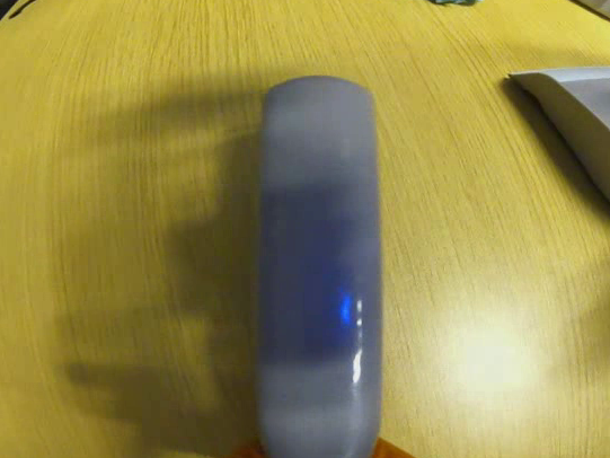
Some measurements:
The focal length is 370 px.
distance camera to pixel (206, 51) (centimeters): 18.0
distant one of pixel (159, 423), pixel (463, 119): pixel (463, 119)
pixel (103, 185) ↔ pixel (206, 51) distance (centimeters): 10.2
